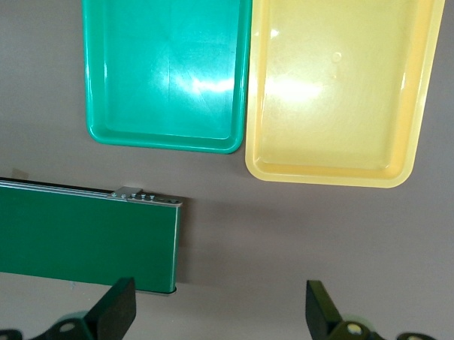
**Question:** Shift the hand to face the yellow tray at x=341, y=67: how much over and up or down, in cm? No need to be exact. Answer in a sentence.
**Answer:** The in-plane displacement between the gripper axis and the yellow tray at x=341, y=67 amounts to 17 cm right and 20 cm up.

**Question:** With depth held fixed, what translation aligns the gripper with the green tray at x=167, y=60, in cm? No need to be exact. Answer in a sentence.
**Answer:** For the TCP to aim directly at the green tray at x=167, y=60, the required in-plane correction is 10 cm left and 22 cm up.

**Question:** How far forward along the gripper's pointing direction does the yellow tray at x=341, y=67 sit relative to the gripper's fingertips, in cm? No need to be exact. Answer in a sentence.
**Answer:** The forward offset of the yellow tray at x=341, y=67 from the gripper's fingertips along the gripper's axis is 31 cm.

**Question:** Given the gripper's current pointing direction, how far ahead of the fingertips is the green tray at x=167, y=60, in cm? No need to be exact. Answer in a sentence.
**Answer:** The approach-axis offset between the TCP and the green tray at x=167, y=60 is 32 cm.

